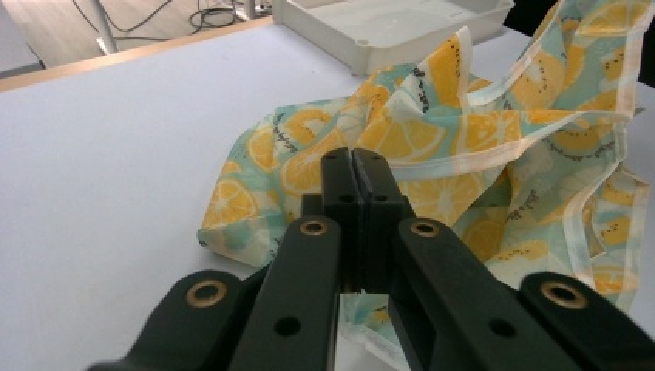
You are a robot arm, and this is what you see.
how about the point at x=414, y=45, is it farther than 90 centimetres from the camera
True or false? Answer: False
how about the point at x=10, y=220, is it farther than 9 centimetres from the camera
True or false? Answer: True
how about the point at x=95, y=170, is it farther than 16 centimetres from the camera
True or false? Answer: True
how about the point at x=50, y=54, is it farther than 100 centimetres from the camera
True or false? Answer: True
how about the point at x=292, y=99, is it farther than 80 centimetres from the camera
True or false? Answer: False
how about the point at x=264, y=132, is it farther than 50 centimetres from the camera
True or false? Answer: False
